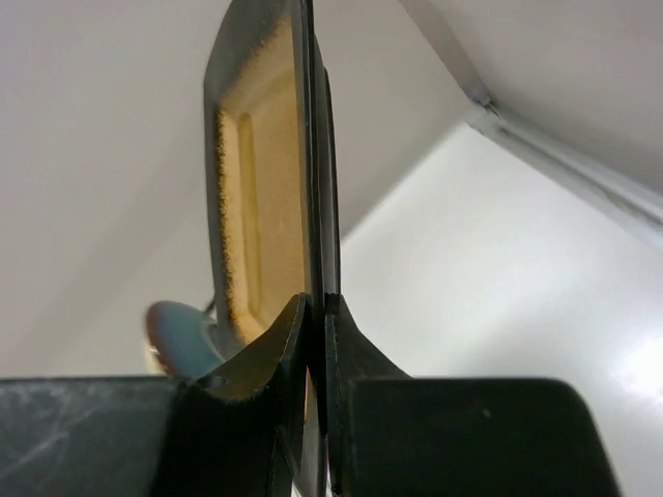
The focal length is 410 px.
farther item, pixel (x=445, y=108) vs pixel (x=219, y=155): pixel (x=445, y=108)
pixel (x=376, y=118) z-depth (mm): 591
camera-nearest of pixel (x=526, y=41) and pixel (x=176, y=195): pixel (x=526, y=41)
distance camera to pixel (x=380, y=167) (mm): 639
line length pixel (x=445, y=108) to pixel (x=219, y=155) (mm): 446
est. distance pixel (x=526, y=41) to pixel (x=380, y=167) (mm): 271
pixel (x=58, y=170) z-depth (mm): 536
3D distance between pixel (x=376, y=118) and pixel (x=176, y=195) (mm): 311
